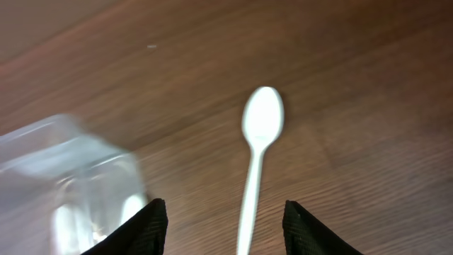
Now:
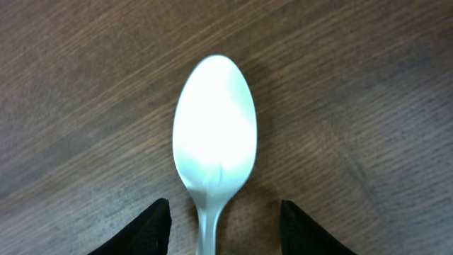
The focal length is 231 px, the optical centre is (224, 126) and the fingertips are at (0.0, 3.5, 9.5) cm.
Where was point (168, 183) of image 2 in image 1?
[237, 140]
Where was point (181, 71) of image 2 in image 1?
[248, 92]
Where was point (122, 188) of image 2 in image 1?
[214, 142]
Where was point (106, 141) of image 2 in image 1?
[207, 120]
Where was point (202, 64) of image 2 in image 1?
[261, 89]
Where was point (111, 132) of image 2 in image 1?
[209, 116]
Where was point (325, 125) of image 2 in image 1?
[310, 120]
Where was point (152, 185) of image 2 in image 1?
[229, 141]
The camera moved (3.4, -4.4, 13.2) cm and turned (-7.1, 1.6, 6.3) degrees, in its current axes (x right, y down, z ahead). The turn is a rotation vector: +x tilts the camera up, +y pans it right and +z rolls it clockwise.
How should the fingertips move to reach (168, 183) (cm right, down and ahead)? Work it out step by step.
Match in image 1: (237, 140)
Lens distortion: small
Without the rotation = (237, 140) rotated by (7.1, -1.6, -6.3) degrees = (230, 110)
Disparity in y = 110 - 183 = -73 px
Pixels from centre = 110 - 126 = -16 px
Depth = (focal length × move down - pixels from centre × move ahead) / disparity = (231 × (-4.4) - (-16) × 13.2) / (-73) = (-1016.4 - (-211.2)) / (-73) = -805.2 / (-73) = 11.0 cm
Right of the camera = (x - centre x) × depth / focal length = (168 - 224) × 11.0 / 231 = -2.7 cm
Down from the camera = (y - centre y) × depth / focal length = (183 - 126) × 11.0 / 231 = 2.7 cm
From the fingertips = (right, down, depth) - fingertips = (-2.7, 2.7, 11.0) - (0.0, 3.5, 9.5) = (-2.7, -0.8, 1.5) cm
Between the fingers? no
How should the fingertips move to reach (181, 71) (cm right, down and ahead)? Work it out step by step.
Match in image 1: (248, 92)
Lens distortion: small
Without the rotation = (248, 92) rotated by (7.1, -1.6, -6.3) degrees = (236, 60)
Disparity in x = 236 - 181 = 55 px
Pixels from centre = 236 - 224 = 12 px
Depth = (focal length × move right - pixels from centre × move ahead) / disparity = (231 × 3.4 - 12 × 13.2) / 55 = (785.4 - 158.4) / 55 = 627 / 55 = 11.4 cm
Right of the camera = (x - centre x) × depth / focal length = (181 - 224) × 11.4 / 231 = -2.1 cm
Down from the camera = (y - centre y) × depth / focal length = (71 - 126) × 11.4 / 231 = -2.7 cm
From the fingertips = (right, down, depth) - fingertips = (-2.1, -2.7, 11.4) - (0.0, 3.5, 9.5) = (-2.1, -6.2, 1.9) cm
Between the fingers? no
